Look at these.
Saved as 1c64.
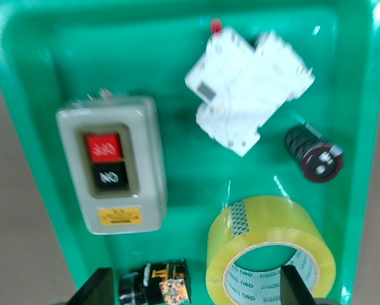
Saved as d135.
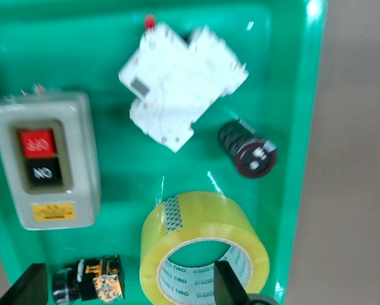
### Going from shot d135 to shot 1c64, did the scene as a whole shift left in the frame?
no

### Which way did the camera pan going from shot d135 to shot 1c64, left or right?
left

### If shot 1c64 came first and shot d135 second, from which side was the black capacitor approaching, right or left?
right

